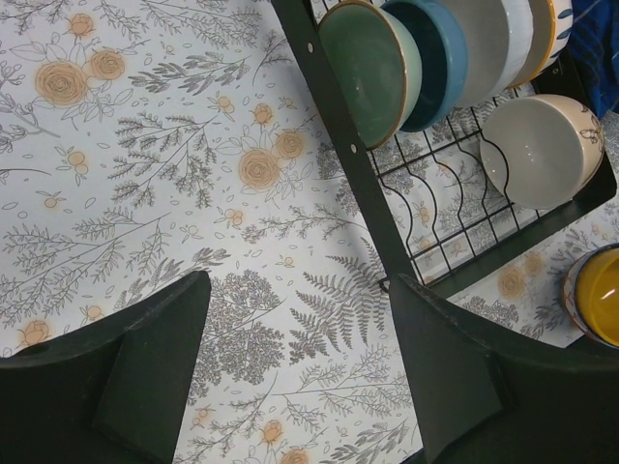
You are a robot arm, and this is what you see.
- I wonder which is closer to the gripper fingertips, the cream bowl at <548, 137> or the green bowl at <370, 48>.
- The green bowl.
